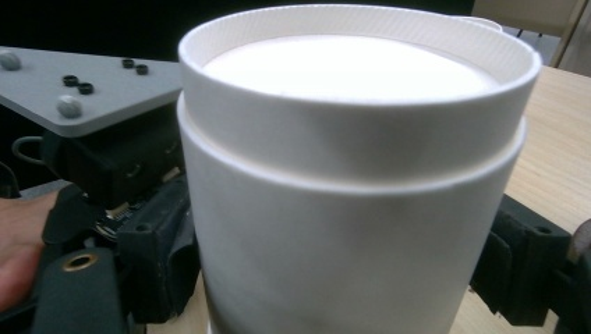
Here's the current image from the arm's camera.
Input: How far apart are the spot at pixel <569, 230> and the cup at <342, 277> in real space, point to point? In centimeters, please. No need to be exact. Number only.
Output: 26
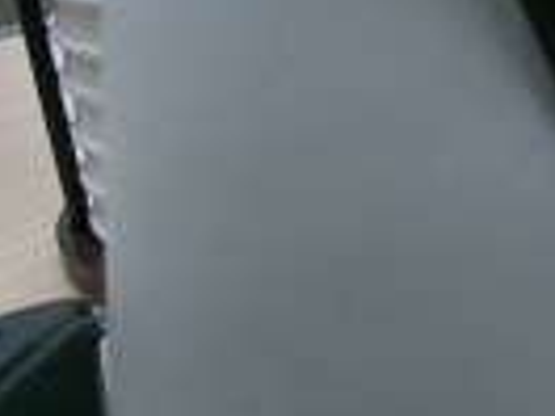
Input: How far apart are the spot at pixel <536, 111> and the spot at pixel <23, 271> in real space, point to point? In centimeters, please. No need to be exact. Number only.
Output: 28
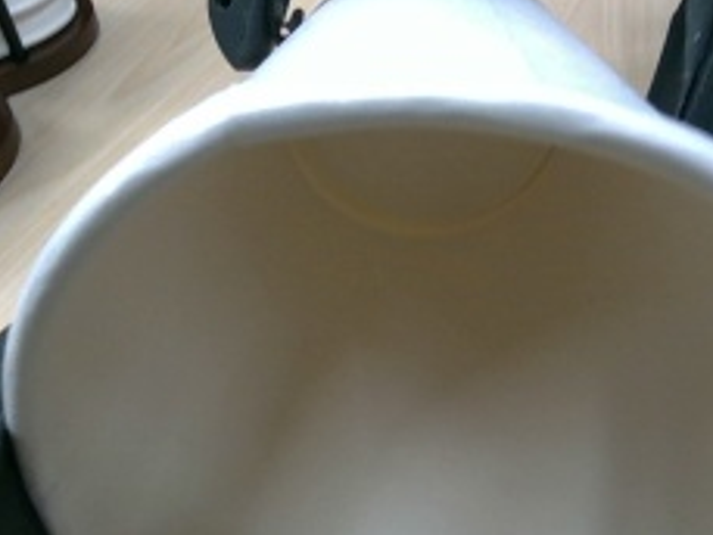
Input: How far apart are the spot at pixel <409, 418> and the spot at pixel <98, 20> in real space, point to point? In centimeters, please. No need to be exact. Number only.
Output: 32
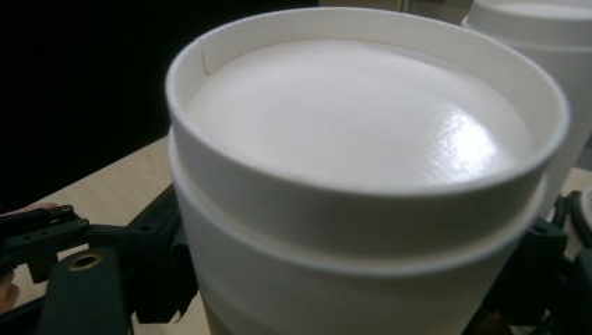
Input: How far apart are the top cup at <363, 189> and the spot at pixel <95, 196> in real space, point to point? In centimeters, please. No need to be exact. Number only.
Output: 47
